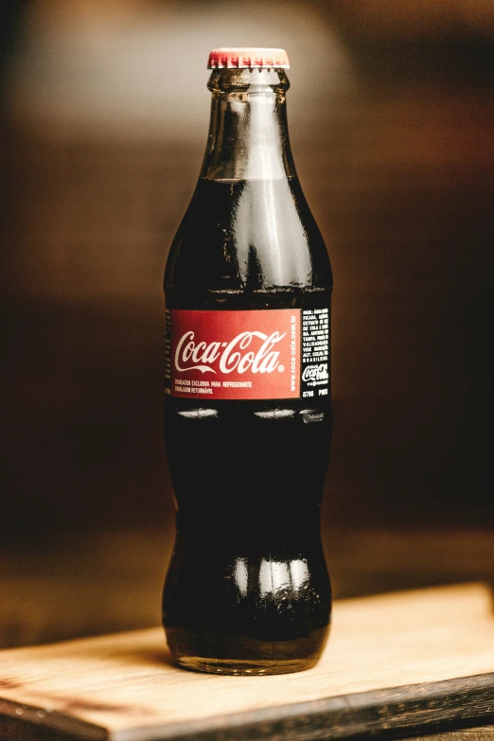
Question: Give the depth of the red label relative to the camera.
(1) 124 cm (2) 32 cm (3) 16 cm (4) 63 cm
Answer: (4)

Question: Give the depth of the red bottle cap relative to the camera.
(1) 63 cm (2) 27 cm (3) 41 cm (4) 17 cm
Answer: (1)

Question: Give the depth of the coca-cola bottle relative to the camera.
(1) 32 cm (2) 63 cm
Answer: (2)

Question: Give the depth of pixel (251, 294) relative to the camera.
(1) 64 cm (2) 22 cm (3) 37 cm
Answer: (1)

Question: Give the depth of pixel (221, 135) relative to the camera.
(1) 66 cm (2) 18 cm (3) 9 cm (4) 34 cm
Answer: (1)

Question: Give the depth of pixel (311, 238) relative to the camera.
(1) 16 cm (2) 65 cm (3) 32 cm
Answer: (2)

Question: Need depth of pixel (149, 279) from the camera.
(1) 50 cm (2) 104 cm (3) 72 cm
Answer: (3)

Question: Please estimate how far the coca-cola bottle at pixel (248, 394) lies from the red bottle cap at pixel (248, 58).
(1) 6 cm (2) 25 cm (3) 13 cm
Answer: (3)

